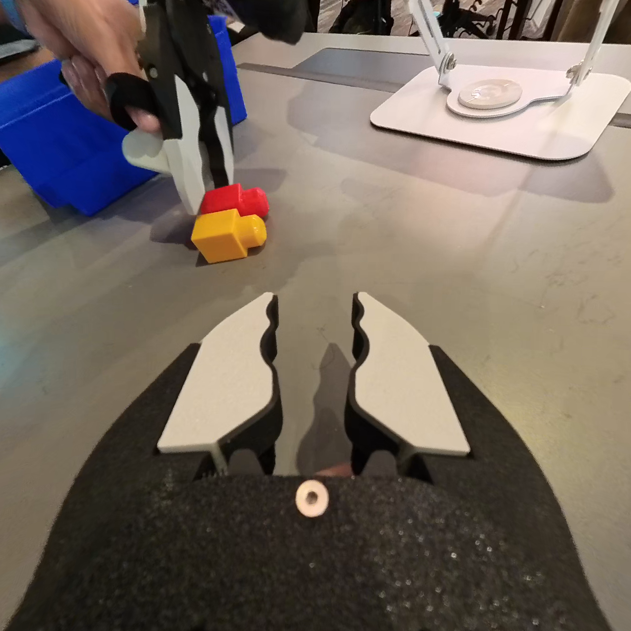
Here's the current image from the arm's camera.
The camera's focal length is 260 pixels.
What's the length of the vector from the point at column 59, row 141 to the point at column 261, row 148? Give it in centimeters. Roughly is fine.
21 centimeters.
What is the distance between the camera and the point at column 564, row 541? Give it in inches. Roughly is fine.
2 inches.
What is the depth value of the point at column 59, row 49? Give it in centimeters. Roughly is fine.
20 centimeters.
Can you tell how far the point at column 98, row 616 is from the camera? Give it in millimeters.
37 millimeters.
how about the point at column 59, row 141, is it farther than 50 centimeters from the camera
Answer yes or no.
No.
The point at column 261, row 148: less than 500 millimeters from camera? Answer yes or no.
Yes.
